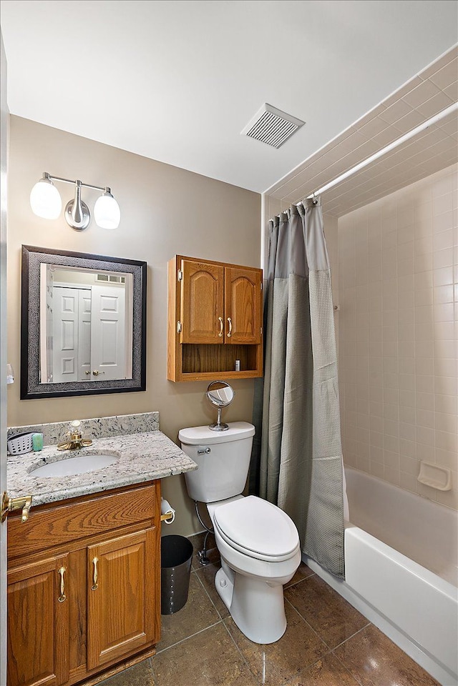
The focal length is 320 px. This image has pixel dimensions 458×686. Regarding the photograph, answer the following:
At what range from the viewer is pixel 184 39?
113cm

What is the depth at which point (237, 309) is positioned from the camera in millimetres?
1940

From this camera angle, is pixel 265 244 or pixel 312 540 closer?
pixel 312 540

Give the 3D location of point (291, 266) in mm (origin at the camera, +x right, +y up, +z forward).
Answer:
(374, 460, 1912)

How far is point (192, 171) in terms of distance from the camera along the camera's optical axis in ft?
6.39

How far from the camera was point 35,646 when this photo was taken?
1075 millimetres

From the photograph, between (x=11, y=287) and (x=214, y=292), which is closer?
(x=11, y=287)

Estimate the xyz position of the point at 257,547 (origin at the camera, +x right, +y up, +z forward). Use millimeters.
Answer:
(122, -864, 1349)

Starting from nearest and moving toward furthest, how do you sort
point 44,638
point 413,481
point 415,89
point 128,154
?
point 44,638 < point 415,89 < point 128,154 < point 413,481

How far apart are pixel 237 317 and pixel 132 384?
2.37 feet

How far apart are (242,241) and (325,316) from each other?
0.80 m

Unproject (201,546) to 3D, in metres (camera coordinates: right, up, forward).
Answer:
(-0.17, -1.23, 1.94)

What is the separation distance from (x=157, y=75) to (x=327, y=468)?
1982mm

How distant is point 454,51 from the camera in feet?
3.80

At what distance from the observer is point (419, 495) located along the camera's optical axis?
2.06 m

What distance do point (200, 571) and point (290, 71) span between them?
8.04 ft

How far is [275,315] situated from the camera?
2.01 m

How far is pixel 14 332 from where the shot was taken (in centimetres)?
146

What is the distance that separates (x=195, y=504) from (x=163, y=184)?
1.92 m

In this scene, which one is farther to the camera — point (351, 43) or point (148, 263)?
point (148, 263)

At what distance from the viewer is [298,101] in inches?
55.4

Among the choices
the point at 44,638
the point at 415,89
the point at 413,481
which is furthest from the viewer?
the point at 413,481

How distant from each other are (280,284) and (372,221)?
1.01m
